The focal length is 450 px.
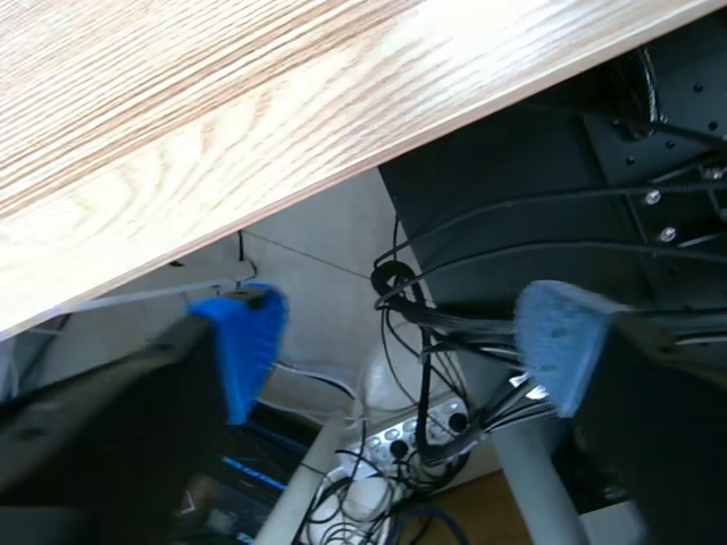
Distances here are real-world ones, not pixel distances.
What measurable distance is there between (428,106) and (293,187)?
5.1cm

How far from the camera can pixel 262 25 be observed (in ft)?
0.47

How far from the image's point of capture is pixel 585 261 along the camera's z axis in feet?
1.18

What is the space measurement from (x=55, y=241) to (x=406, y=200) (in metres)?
0.27

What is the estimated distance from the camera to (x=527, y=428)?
1.243ft

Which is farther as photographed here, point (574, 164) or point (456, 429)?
point (456, 429)

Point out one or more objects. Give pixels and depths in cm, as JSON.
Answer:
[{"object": "table", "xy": [228, 126], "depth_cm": 15.0}]

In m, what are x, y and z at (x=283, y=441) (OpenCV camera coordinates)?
(-0.156, 0.298, 0.831)

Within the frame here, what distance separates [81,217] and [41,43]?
0.06 m

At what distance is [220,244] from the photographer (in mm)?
943

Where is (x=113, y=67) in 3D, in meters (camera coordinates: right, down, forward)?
(-0.088, -0.075, 0.154)

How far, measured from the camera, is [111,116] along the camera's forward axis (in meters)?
0.15

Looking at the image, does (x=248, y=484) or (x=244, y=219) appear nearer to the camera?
(x=244, y=219)

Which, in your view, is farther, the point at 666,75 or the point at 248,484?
the point at 248,484

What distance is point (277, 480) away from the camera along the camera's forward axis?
0.78 m

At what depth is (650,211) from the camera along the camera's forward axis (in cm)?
33.3

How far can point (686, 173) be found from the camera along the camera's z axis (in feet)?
1.05

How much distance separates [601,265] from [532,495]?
20.7 cm
